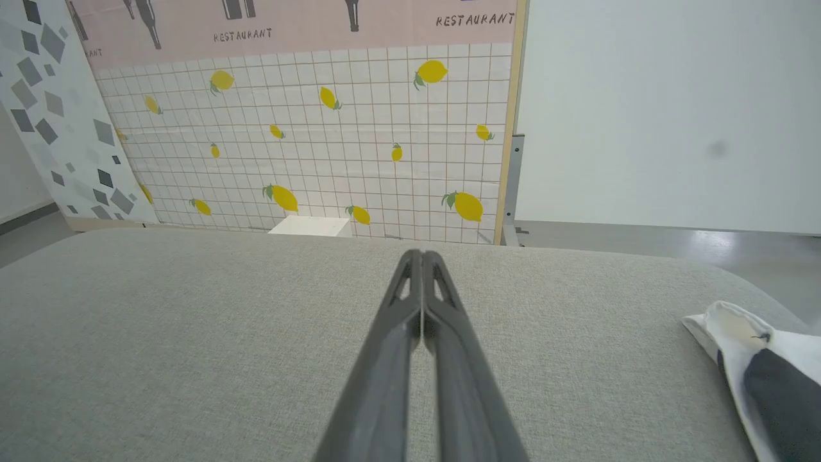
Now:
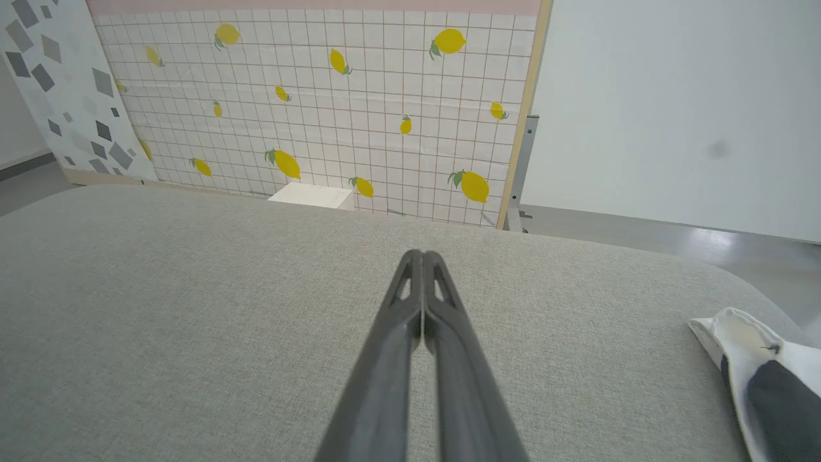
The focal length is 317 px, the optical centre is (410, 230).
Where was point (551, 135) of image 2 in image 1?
[539, 152]
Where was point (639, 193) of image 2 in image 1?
[631, 201]
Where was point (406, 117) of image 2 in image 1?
[397, 144]
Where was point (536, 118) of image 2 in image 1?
[522, 136]
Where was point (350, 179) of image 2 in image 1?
[346, 208]
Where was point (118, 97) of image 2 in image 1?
[119, 145]
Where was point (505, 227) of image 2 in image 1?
[502, 243]
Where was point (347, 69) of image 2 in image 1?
[338, 104]
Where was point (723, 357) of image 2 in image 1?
[718, 351]
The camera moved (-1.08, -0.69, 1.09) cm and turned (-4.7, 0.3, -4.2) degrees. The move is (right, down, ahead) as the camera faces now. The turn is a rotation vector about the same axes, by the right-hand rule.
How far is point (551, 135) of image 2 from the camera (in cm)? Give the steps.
Match in image 1: (539, 152)
Lens distortion: small
Corrected for the turn = (539, 152) rotated by (4.7, -0.3, 4.2) degrees = (546, 134)
Parallax in x = 546 - 551 = -5 px, too small to triangulate
Depth by eye ≈ 95.9 cm
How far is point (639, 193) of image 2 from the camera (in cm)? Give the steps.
Match in image 1: (631, 201)
Lens distortion: small
Corrected for the turn = (631, 201) rotated by (4.7, -0.3, 4.2) degrees = (633, 191)
Parallax in x = 633 - 639 = -6 px, too small to triangulate
Depth by eye ≈ 99.0 cm
